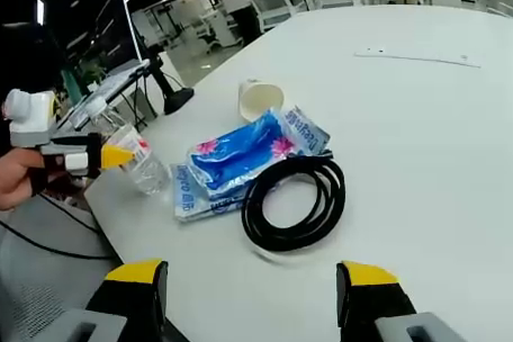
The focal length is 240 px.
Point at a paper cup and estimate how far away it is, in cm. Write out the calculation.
Position in the image: (260, 99)
Edges: (239, 100), (284, 100)
Apparent span = 284 − 239 = 45 px
Real span ≈ 7.3 cm
Depth = focal length × real span ÷ apparent span = 240 × 7.3 ÷ 45 = 38.9 cm
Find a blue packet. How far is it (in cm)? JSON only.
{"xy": [240, 155], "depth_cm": 30.7}
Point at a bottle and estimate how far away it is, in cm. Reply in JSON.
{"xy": [137, 163], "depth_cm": 31.4}
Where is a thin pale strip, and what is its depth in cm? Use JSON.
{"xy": [416, 57], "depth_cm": 36.5}
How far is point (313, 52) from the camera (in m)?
0.56
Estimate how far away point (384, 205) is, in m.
0.20
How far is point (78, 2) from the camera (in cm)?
307.2
